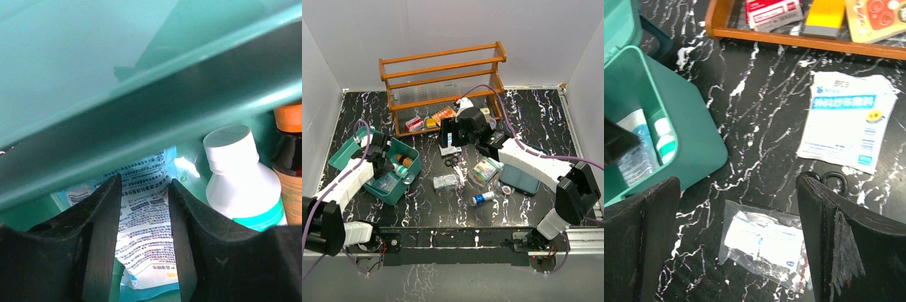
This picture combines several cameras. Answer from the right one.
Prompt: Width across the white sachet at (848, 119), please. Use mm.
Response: 88 mm

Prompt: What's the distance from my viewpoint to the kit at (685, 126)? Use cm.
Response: 27.7 cm

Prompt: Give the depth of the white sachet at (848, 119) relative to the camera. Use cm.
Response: 28.8 cm

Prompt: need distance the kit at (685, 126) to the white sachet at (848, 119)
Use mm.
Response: 188 mm

